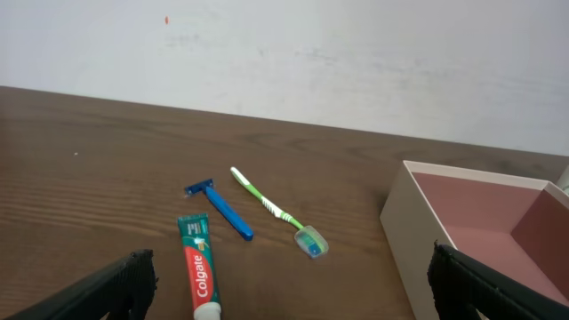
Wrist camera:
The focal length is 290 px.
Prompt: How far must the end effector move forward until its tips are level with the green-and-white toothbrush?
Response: 17.6 cm

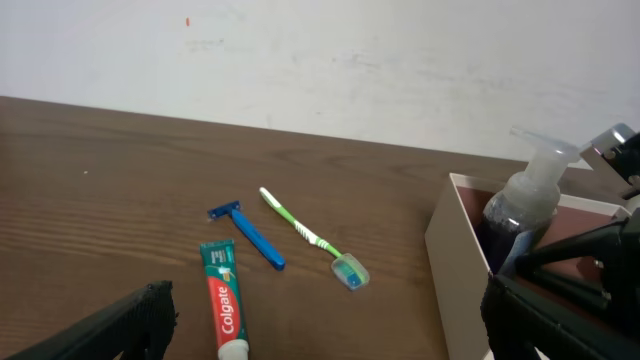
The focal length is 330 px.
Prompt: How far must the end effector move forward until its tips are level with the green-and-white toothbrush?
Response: 17.3 cm

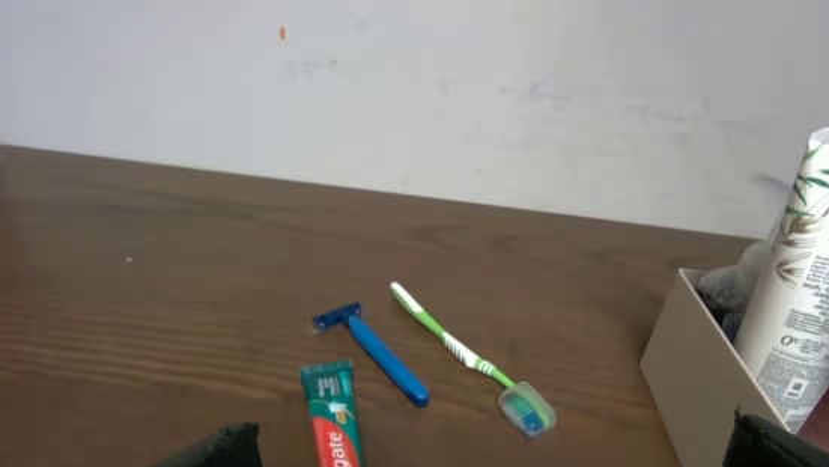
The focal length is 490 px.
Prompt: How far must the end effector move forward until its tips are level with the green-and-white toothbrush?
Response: 17.6 cm

